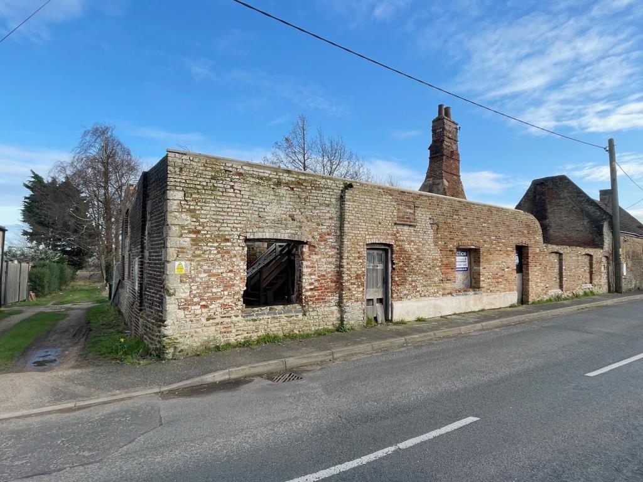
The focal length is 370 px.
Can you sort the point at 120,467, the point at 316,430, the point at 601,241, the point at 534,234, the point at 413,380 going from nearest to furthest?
1. the point at 120,467
2. the point at 316,430
3. the point at 413,380
4. the point at 534,234
5. the point at 601,241

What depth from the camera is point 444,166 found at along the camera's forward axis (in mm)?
17109

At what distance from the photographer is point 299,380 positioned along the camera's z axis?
244 inches

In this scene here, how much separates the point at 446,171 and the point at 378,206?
8116mm

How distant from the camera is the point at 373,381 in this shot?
5938 millimetres

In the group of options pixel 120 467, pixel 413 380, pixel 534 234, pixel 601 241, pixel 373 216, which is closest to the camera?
pixel 120 467

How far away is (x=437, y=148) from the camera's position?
17469mm

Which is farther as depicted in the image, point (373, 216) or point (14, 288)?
point (14, 288)

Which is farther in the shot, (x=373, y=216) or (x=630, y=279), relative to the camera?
(x=630, y=279)

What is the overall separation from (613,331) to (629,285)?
58.1 ft

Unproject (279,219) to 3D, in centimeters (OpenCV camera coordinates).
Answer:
(-97, -51, 869)

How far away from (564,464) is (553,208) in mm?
24467

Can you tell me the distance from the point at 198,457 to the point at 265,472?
0.77 m

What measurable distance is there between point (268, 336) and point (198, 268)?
7.33 feet

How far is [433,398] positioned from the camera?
5086 millimetres

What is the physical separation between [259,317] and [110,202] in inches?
983

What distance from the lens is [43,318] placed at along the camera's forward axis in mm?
13102

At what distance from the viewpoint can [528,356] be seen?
24.0ft

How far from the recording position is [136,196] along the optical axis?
34.0 ft

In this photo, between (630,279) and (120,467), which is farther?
(630,279)

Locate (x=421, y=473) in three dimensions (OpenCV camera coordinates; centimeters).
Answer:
(87, 203, 325)

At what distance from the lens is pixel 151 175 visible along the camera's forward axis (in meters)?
8.70

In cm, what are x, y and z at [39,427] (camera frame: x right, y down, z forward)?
(-335, 222, 441)
